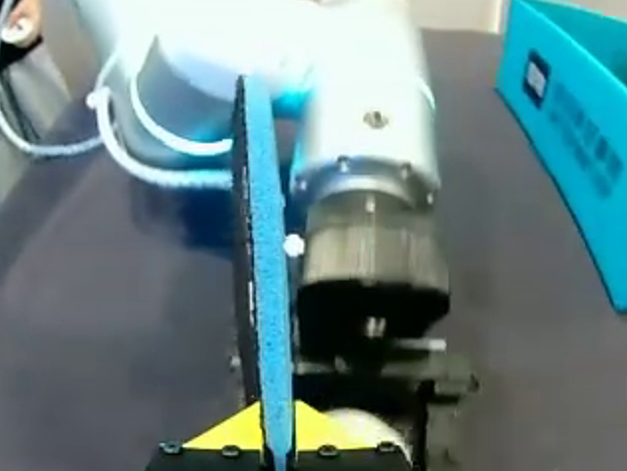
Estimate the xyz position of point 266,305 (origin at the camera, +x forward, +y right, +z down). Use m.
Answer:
(0.107, -0.012, 0.018)

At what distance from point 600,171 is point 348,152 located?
9.95 inches

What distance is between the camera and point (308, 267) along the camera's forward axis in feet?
0.56

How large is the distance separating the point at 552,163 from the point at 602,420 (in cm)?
27.1

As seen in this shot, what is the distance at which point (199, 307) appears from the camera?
31.1cm

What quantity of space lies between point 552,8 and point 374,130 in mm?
425

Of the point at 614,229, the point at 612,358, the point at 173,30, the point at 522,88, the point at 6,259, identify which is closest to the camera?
the point at 173,30

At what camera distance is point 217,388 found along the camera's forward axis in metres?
0.27

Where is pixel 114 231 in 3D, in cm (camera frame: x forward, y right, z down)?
(37.0, -19.1, -0.5)

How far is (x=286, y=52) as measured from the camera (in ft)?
0.83

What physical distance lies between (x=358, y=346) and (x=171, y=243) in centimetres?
21.5

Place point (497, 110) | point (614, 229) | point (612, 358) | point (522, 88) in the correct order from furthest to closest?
point (497, 110), point (522, 88), point (614, 229), point (612, 358)

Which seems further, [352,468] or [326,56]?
[326,56]

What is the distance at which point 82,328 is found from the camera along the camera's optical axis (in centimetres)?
29.7

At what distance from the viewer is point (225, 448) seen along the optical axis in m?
0.09

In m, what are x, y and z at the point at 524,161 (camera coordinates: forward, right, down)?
(0.416, 0.234, -0.082)

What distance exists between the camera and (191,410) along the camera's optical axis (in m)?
0.25

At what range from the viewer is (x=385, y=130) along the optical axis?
236mm

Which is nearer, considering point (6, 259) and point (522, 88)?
point (6, 259)

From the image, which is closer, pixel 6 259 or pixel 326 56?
pixel 326 56

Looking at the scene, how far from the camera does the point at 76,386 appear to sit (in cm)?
26.3

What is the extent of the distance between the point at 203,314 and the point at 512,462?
24.7 cm

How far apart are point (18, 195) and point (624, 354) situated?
2.142 ft
